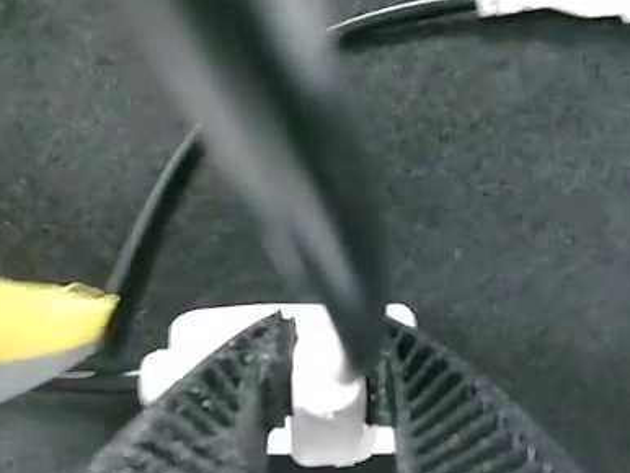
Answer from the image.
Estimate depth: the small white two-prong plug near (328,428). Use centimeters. The small white two-prong plug near (328,428) lies at roughly 12.4cm from the camera.
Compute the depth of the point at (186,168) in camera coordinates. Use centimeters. The distance from the camera to the point at (186,168) is 18.8cm.
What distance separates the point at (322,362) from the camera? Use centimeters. The z-distance from the camera to the point at (322,362) is 12.4cm.
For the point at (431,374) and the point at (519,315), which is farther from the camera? Measured from the camera, the farther of the point at (431,374) and the point at (519,315) is the point at (519,315).
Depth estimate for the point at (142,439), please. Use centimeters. The estimated depth of the point at (142,439) from the camera is 9.9cm.
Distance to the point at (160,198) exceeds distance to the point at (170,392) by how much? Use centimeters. The difference in camera distance, the point at (160,198) minus the point at (170,392), is 8.0cm.
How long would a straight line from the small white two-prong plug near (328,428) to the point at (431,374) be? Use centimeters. The 3D distance between the small white two-prong plug near (328,428) and the point at (431,374) comes to 2.2cm.
